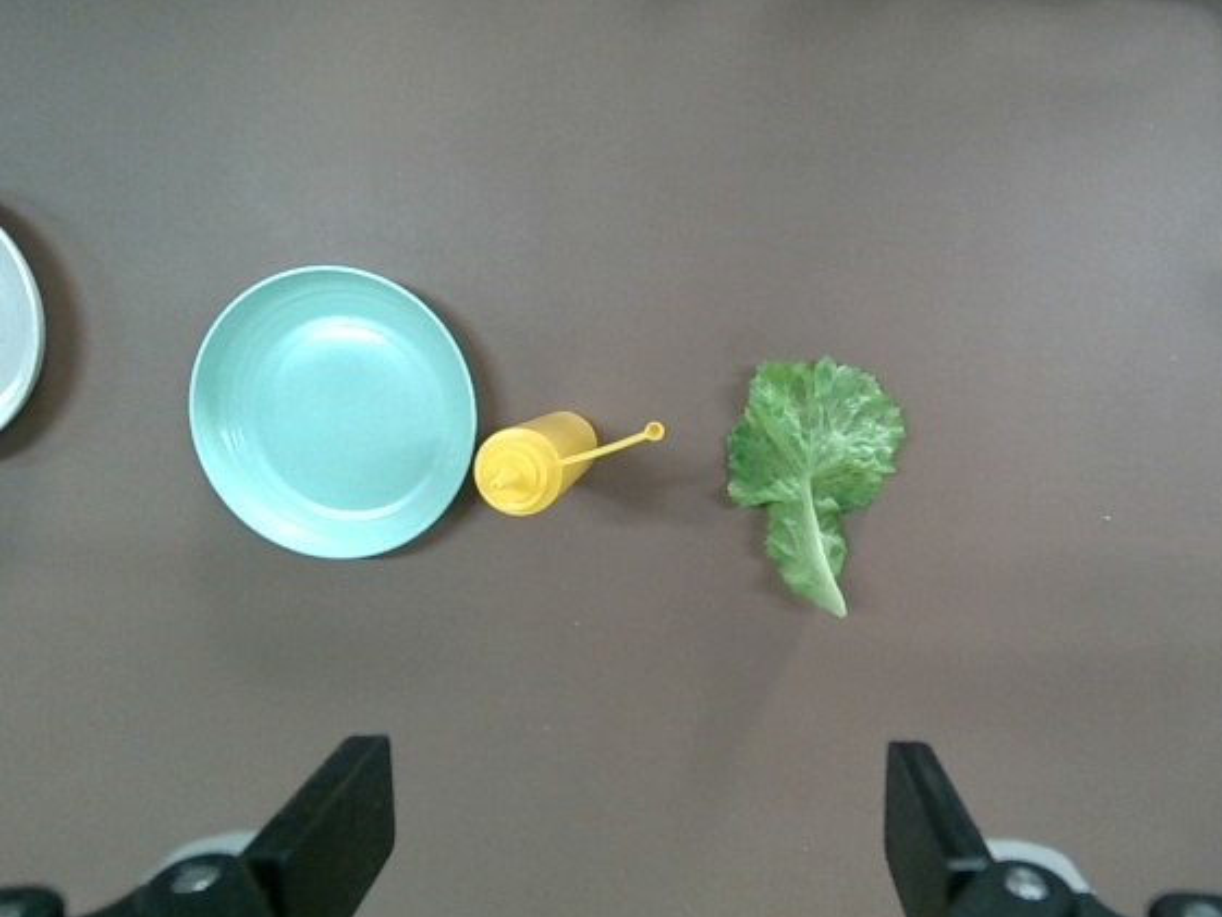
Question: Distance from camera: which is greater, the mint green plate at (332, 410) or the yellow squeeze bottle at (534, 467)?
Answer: The mint green plate

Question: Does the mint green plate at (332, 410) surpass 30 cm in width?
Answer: No

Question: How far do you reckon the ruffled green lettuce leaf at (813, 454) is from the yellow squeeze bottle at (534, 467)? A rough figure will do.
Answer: 8 in

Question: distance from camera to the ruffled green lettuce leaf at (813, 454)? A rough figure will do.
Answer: 22 in

